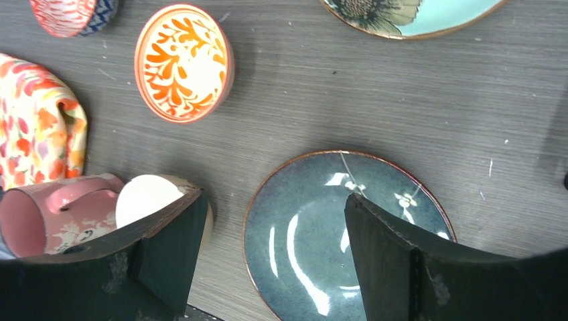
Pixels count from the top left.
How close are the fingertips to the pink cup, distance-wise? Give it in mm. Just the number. 292
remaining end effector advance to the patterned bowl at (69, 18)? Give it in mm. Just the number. 267
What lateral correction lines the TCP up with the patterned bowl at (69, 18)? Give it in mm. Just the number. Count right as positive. -244
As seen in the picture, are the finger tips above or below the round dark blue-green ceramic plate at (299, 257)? above
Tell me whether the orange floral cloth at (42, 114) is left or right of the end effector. left
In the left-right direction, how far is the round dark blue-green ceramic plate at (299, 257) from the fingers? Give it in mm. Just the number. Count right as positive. +24
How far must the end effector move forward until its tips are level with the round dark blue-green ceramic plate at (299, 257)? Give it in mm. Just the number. 47
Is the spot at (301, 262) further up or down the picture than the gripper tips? down
